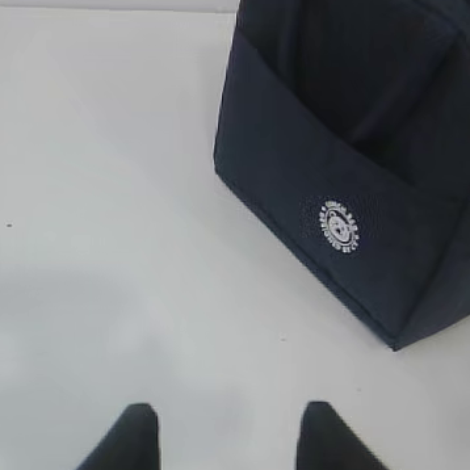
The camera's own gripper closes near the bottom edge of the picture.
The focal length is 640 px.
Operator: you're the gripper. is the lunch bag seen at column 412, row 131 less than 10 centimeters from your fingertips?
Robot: No.
